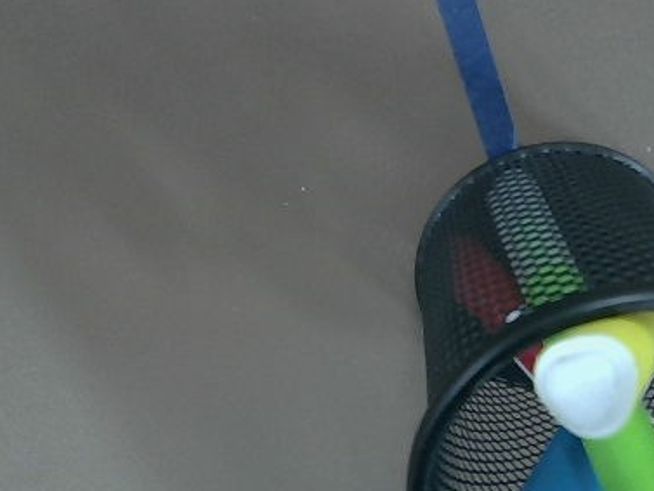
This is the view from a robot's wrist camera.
* **3D dist the point at (609, 157) to the point at (361, 214):** 2.9 inches.
* **Euclidean the point at (45, 113)–the point at (498, 80):** 5.0 inches.
* **depth at the point at (16, 405):** 10.9 inches.
* **the point at (568, 158) camera distance:** 8.6 inches.
